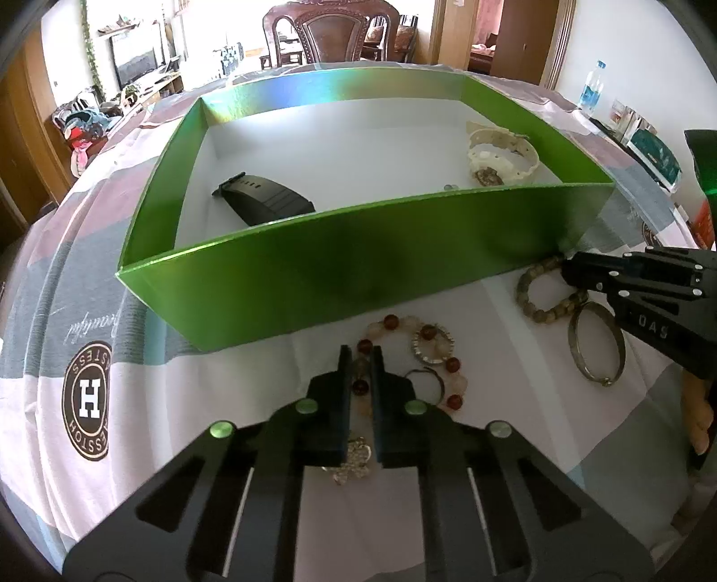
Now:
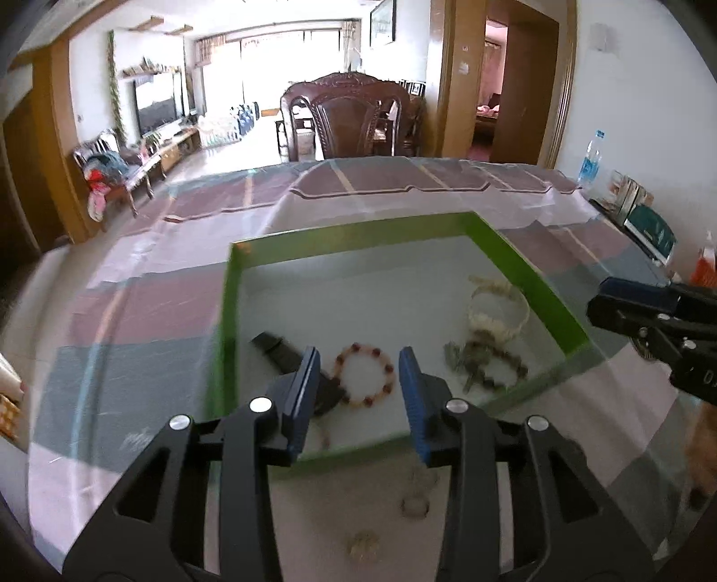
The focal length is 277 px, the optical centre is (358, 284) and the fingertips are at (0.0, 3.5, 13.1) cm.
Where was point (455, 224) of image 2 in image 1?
[449, 86]
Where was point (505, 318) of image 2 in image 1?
[512, 163]
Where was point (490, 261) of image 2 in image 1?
[489, 120]
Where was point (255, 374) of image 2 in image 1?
[214, 229]
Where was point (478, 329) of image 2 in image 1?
[481, 168]
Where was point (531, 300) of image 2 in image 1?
[540, 148]
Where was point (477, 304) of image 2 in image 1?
[478, 147]
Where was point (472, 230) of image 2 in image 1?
[468, 94]
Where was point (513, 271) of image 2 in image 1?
[517, 123]
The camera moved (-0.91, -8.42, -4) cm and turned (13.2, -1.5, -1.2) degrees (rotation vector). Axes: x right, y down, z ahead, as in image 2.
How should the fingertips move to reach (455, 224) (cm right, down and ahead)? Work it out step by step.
Match in image 1: (449, 86)
Lens distortion: too large to triangulate
Depth by eye ≈ 31.0 cm
Right of the camera ≈ 11.5 cm
Down from the camera ≈ -7.1 cm
Offset = (right, down, depth) − fingertips = (11.5, -7.1, 31.0) − (0.0, 3.5, 13.1) = (11.5, -10.6, 17.9) cm
Between the fingers? no
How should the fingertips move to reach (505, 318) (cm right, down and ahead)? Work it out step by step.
Match in image 1: (512, 163)
Lens distortion: too large to triangulate
Depth by eye ≈ 23.7 cm
Right of the camera ≈ 14.1 cm
Down from the camera ≈ 3.3 cm
Offset = (right, down, depth) − fingertips = (14.1, 3.3, 23.7) − (0.0, 3.5, 13.1) = (14.1, -0.2, 10.6) cm
Between the fingers? no
